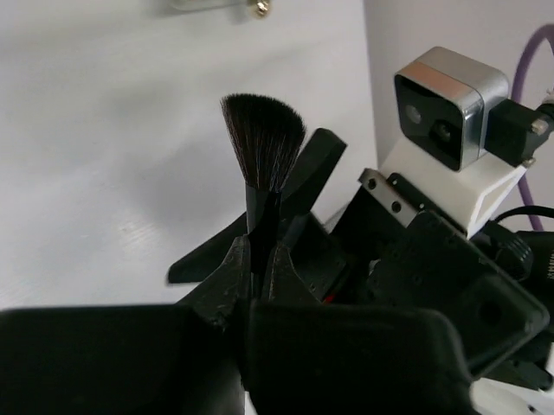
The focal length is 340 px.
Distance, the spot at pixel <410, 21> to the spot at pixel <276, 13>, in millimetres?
261mm.
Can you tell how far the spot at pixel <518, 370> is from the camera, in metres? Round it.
0.22m.
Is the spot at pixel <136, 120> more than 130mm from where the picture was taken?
Yes.
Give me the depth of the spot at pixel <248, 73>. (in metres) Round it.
0.39m.
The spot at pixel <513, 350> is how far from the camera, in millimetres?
122mm.
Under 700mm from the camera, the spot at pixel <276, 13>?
Yes.
